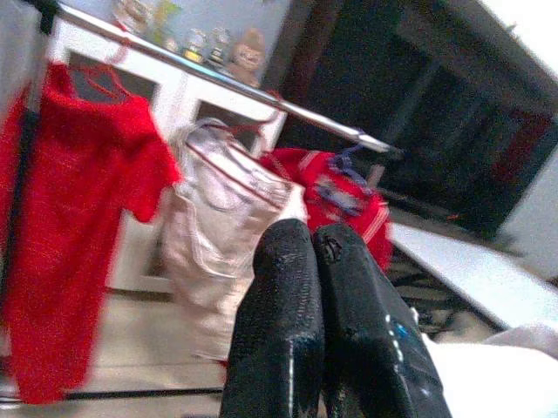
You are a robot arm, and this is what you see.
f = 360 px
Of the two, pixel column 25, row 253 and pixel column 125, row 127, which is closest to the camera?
Pixel column 125, row 127.
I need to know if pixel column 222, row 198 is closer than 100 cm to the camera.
Yes.
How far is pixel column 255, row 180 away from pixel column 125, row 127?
~27.9 cm.
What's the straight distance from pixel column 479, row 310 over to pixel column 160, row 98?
~97.4 cm.
